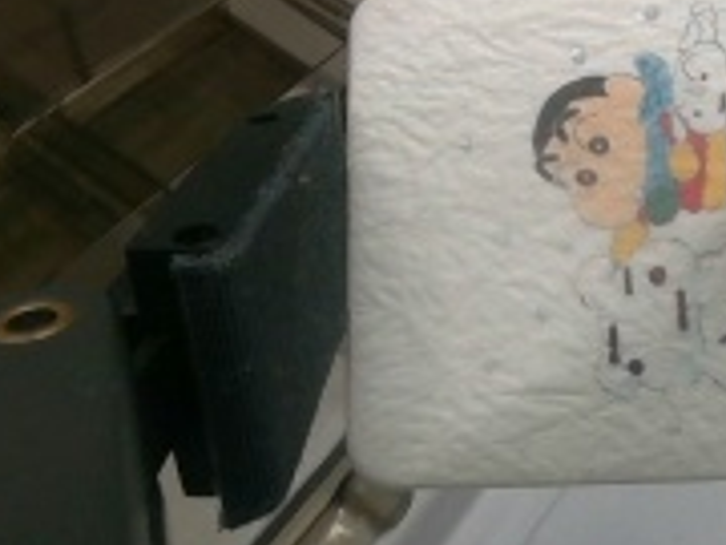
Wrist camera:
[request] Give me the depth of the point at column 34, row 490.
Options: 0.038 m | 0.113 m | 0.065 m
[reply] 0.065 m
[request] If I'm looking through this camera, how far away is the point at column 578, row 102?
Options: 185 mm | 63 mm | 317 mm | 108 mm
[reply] 108 mm
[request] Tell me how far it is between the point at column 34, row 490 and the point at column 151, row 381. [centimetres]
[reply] 1.9 cm.
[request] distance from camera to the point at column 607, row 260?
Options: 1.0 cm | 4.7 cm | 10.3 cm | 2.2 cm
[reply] 10.3 cm
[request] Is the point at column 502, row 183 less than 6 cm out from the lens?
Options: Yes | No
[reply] No
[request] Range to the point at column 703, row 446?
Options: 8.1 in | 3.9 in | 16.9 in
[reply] 3.9 in
